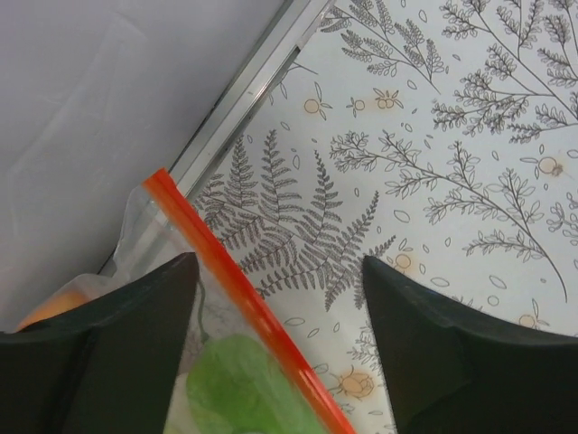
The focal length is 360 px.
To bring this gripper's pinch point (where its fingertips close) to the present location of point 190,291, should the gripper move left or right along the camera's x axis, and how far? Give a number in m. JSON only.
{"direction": "left", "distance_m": 0.035}

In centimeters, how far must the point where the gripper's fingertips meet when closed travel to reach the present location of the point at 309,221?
7.1

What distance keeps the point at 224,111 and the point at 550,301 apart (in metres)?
0.223

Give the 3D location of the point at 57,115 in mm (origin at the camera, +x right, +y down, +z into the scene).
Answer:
(-90, -42, 140)

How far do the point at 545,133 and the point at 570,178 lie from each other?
1.11 inches

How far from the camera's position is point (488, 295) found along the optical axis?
0.672ft

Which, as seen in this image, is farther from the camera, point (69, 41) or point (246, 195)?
point (246, 195)

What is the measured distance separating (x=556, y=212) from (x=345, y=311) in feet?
0.430

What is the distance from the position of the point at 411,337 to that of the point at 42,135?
15.3cm

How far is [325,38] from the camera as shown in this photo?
0.204 metres

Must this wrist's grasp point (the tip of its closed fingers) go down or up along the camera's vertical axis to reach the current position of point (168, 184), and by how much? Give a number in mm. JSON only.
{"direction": "up", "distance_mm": 35}

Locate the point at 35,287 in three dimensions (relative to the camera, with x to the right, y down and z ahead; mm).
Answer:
(-149, 41, 212)

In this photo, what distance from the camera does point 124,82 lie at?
0.521ft

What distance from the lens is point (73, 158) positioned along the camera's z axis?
0.541ft

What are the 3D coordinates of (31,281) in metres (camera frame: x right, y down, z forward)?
(-0.145, 0.036, 0.203)

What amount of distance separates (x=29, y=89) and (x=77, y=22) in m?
0.029

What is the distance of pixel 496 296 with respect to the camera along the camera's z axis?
204 mm

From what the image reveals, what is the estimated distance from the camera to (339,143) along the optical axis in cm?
20.9

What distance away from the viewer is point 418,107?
20.0 centimetres

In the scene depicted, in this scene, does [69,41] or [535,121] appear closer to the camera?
[69,41]

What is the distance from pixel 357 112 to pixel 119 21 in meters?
0.128

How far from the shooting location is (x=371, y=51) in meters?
0.201

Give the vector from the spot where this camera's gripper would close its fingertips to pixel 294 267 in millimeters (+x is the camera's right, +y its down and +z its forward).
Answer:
(9, 11, 71)

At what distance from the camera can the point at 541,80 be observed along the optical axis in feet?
0.620
